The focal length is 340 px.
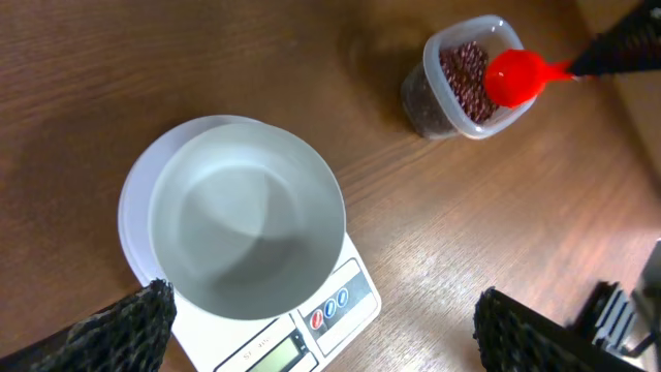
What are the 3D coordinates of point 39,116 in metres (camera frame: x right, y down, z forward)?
(-0.203, -0.049, 0.231)

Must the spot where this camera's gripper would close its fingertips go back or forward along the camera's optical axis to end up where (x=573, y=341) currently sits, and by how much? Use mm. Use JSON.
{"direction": "back", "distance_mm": 29}

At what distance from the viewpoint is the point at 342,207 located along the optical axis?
0.229 m

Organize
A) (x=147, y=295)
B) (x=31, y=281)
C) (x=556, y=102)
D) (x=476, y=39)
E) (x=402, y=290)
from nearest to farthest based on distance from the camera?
(x=147, y=295), (x=31, y=281), (x=402, y=290), (x=476, y=39), (x=556, y=102)

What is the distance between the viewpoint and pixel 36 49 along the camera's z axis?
0.238 metres

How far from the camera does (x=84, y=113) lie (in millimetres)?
243

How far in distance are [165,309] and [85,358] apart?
3.1 cm

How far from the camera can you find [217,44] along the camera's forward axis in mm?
300

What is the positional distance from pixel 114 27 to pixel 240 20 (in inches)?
4.14

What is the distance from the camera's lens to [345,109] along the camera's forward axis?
352mm

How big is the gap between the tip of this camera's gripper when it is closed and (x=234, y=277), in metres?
0.151

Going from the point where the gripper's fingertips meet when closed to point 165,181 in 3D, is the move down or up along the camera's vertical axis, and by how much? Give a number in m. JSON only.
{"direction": "up", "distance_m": 0.037}

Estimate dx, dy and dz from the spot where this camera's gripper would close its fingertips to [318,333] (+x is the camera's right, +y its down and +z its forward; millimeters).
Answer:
(-9, 87, 179)

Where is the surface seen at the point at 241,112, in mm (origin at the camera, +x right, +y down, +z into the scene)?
(-80, -66, 299)

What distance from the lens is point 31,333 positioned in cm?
20.8

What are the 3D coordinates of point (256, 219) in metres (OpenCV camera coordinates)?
(-0.054, 0.024, 0.245)

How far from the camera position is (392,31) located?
406 millimetres

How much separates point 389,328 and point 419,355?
47mm

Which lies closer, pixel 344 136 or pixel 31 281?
pixel 31 281

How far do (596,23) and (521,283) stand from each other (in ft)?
1.998

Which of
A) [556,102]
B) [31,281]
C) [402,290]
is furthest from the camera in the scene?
[556,102]

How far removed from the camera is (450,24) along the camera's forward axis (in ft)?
1.510

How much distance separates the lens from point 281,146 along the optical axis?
0.760 ft

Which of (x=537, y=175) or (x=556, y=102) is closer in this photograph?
(x=537, y=175)

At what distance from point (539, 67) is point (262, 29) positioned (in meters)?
0.275

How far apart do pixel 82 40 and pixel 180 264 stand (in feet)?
0.625

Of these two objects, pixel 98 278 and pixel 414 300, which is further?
pixel 414 300
